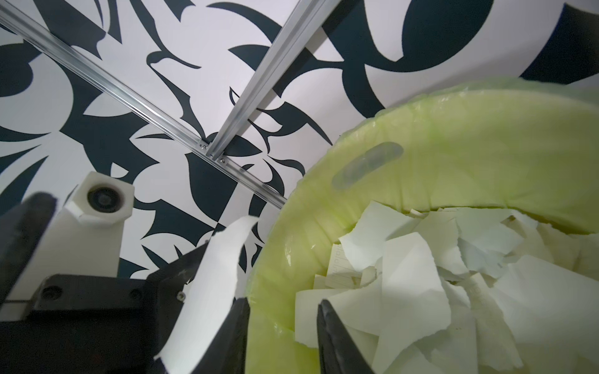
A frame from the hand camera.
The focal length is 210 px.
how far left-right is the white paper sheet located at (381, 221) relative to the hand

right: 4.4 inches

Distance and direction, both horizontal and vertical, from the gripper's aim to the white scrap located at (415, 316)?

right: 4.4 inches, down: 3.5 inches

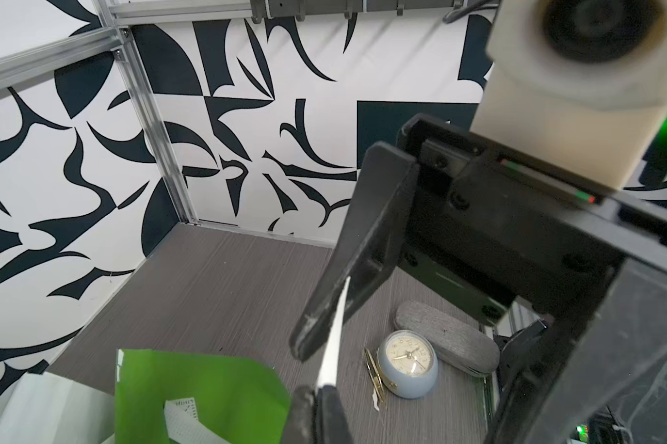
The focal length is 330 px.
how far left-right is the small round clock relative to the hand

right: 5.7 inches

